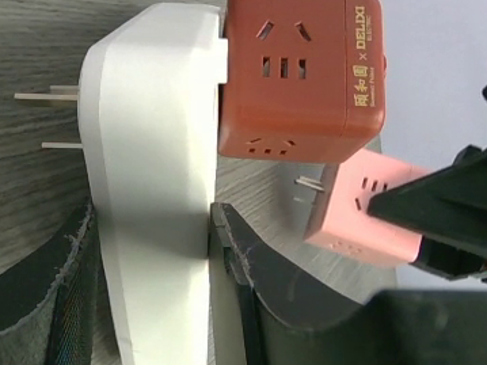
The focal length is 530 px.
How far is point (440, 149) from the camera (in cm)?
66.3
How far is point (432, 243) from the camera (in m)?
0.37
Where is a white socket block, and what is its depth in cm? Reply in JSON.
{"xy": [152, 75], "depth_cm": 12.4}
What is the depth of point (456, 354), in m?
0.03
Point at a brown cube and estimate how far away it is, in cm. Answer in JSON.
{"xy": [303, 90], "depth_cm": 18.4}
